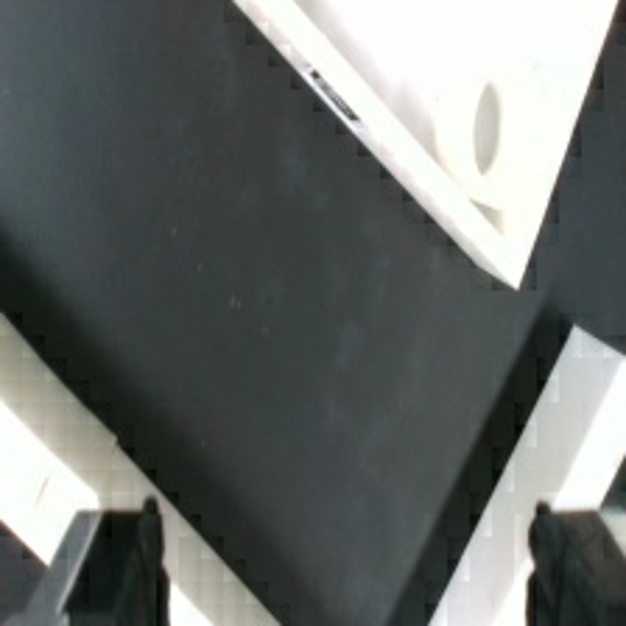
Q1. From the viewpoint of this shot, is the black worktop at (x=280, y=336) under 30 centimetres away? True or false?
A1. True.

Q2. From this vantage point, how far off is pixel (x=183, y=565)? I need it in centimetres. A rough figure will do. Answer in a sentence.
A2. Its depth is about 17 centimetres.

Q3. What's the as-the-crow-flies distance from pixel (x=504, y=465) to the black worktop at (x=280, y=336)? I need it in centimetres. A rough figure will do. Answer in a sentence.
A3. The distance is about 12 centimetres.

